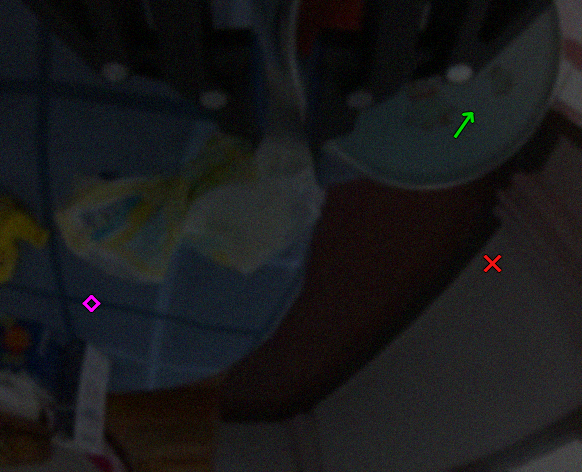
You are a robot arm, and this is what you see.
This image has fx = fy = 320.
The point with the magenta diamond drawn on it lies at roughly 27 cm from the camera.
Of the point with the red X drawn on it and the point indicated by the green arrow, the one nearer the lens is the point indicated by the green arrow.
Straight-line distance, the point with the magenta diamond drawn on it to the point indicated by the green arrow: 41 cm.
